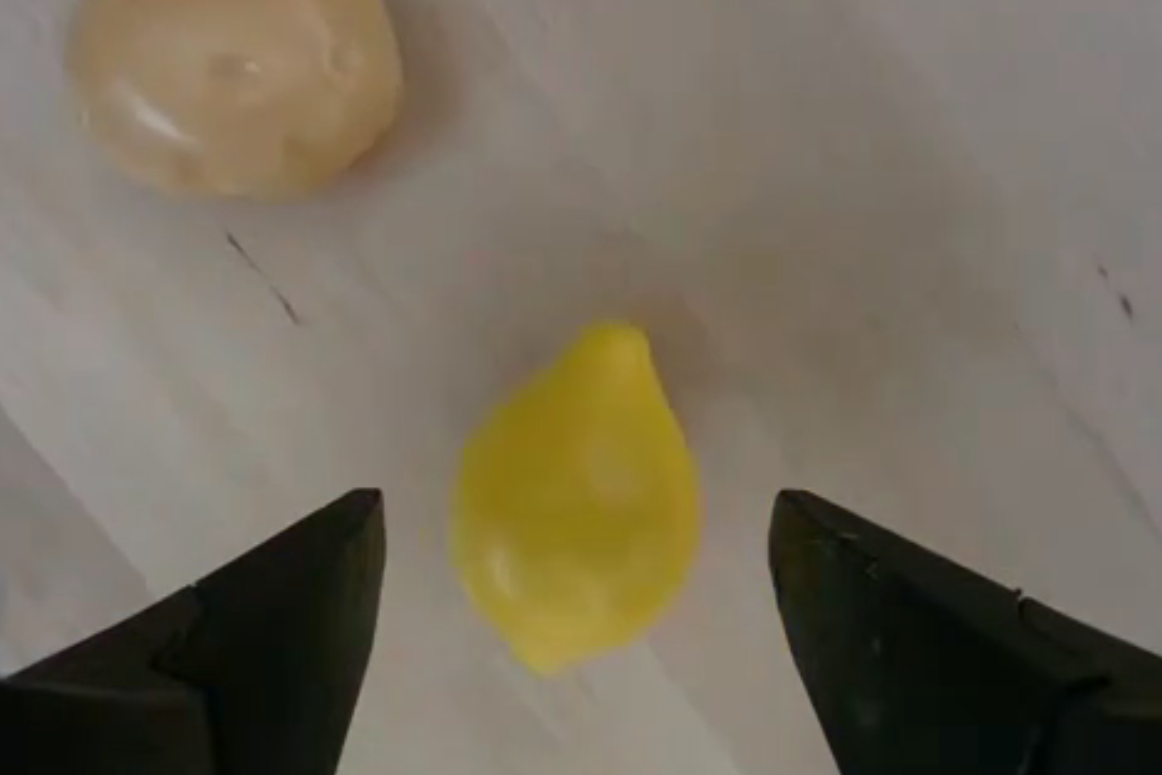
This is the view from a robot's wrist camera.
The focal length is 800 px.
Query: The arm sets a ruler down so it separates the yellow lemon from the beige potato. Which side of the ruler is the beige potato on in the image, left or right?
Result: left
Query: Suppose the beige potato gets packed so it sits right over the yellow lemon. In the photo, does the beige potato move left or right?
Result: right
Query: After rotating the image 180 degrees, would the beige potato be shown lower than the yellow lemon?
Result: yes
